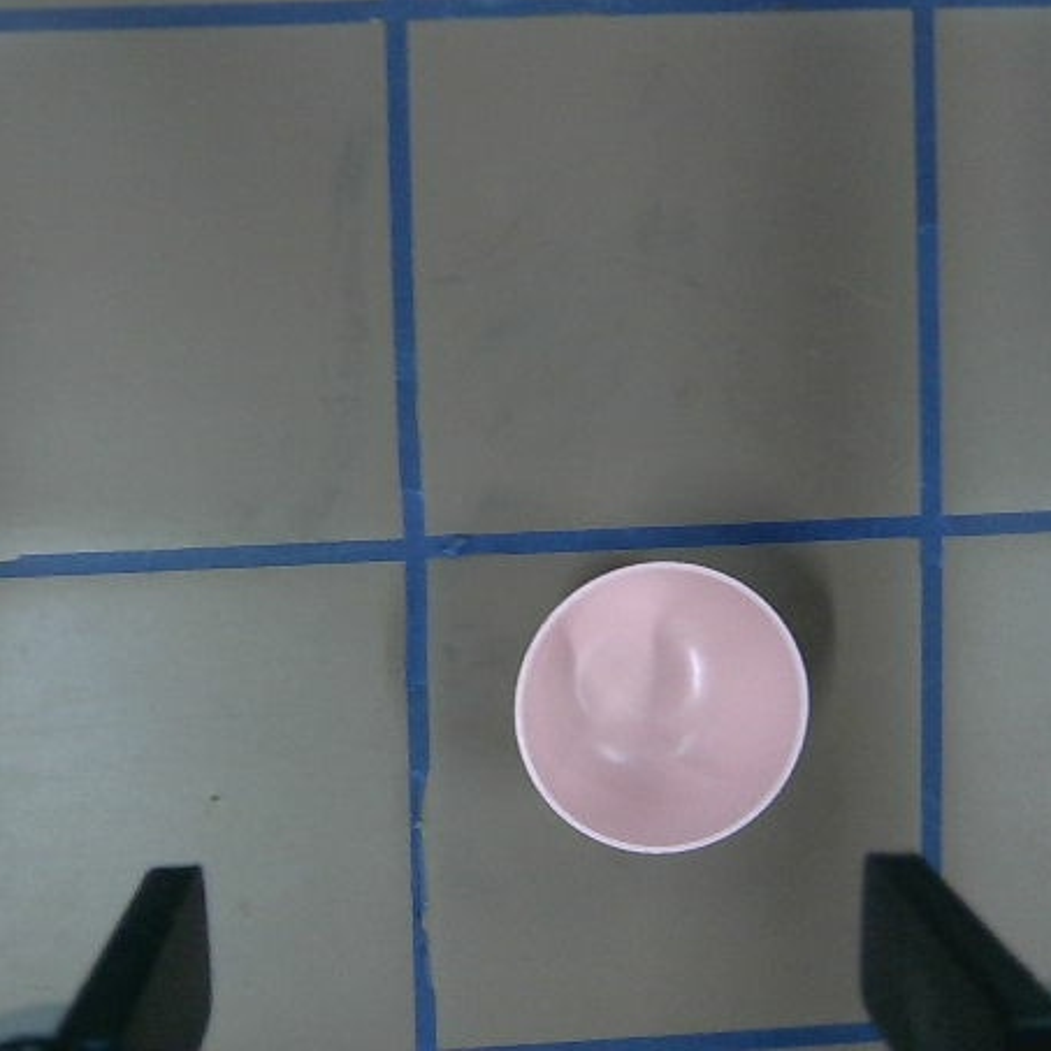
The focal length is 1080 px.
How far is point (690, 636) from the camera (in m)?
0.489
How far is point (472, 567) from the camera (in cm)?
48.8
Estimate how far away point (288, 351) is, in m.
0.478
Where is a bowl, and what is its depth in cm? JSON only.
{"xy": [662, 690], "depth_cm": 49.2}
